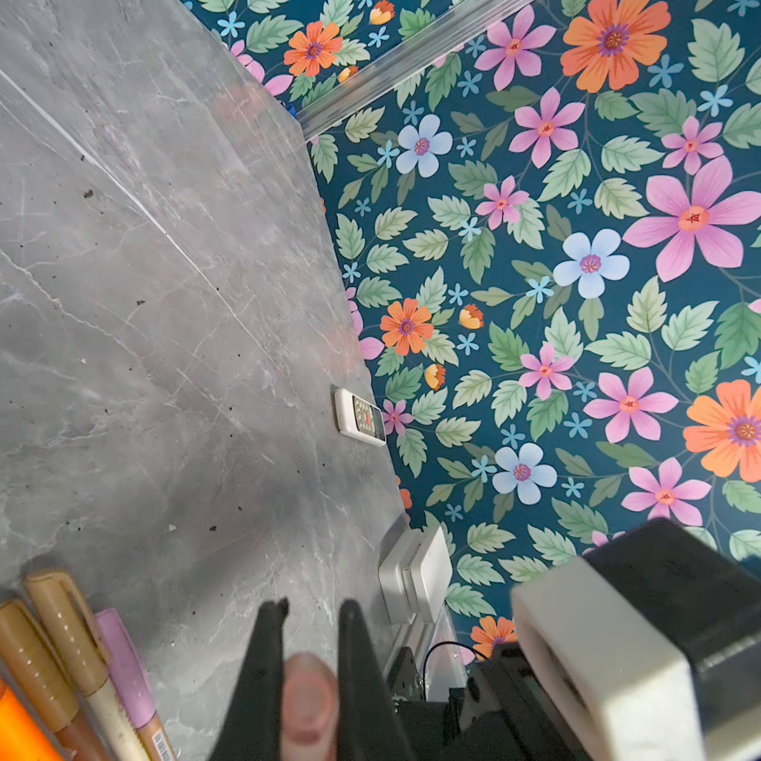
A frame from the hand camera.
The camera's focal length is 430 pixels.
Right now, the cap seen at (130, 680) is 17.2cm from the gripper tips.
